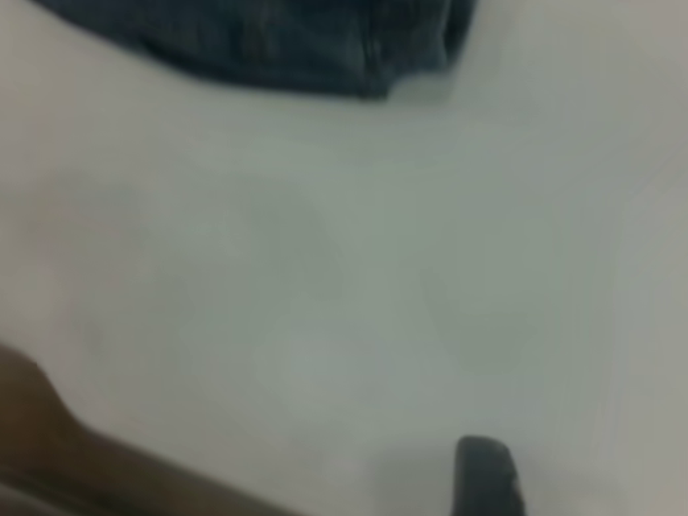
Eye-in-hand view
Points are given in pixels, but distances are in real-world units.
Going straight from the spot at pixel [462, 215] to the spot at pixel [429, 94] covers 7.9cm.
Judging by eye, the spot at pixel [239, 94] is 49.4cm from the camera.
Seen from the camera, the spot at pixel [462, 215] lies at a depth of 48.3cm.
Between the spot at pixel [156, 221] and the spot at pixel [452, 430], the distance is 21.2cm.
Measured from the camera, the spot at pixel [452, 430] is 46.0cm away.
